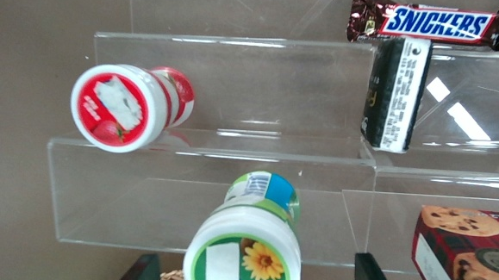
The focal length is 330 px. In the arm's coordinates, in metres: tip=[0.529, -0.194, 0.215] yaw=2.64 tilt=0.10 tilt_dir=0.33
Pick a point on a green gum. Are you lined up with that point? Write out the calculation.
Green gum: pixel (247, 255)
Where the gripper would land: (258, 256)
Offset right in the picture ≈ -0.004 m
Offset up in the picture ≈ 0.005 m
Picture right, in the arm's axes = (cos(yaw), sin(yaw)) = (cos(2.64), sin(2.64)) = (-0.877, 0.481)
Picture up, in the arm's axes = (-sin(yaw), cos(yaw)) = (-0.481, -0.877)
Move = offset right · picture right + offset up · picture up = -0.004 · (-0.877, 0.481) + 0.005 · (-0.481, -0.877) = (0.001, -0.006) m
New position = tip + move = (0.529, -0.194) + (0.001, -0.006) = (0.530, -0.200) m
Length of the move = √(0.001² + (-0.006)²) = 0.006 m
Lined up (within 0.02 m)? 0.006 < 0.02, so yes
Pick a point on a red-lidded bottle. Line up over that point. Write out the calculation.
Red-lidded bottle: pixel (130, 106)
Where the gripper would land: (258, 256)
Offset right in the picture ≈ -0.083 m
Offset up in the picture ≈ 0.066 m
Picture right, in the arm's axes = (cos(yaw), sin(yaw)) = (cos(2.64), sin(2.64)) = (-0.877, 0.481)
Picture up, in the arm's axes = (-sin(yaw), cos(yaw)) = (-0.481, -0.877)
Move = offset right · picture right + offset up · picture up = -0.083 · (-0.877, 0.481) + 0.066 · (-0.481, -0.877) = (0.041, -0.098) m
New position = tip + move = (0.529, -0.194) + (0.041, -0.098) = (0.570, -0.292) m
Length of the move = √(0.041² + (-0.098)²) = 0.106 m
Lined up already (within 0.02 m)? 0.106 ≥ 0.02, so no
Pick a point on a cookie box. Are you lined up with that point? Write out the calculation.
Cookie box: pixel (483, 258)
Where the gripper would land: (258, 256)
Offset right in the picture ≈ 0.110 m
Offset up in the picture ≈ -0.008 m
Picture right, in the arm's axes = (cos(yaw), sin(yaw)) = (cos(2.64), sin(2.64)) = (-0.877, 0.481)
Picture up, in the arm's axes = (-sin(yaw), cos(yaw)) = (-0.481, -0.877)
Move = offset right · picture right + offset up · picture up = 0.110 · (-0.877, 0.481) + (-0.008) · (-0.481, -0.877) = (-0.093, 0.060) m
New position = tip + move = (0.529, -0.194) + (-0.093, 0.060) = (0.436, -0.134) m
Length of the move = √((-0.093)² + 0.060²) = 0.111 m
Lined up (within 0.02 m)? 0.111 ≥ 0.02, so no
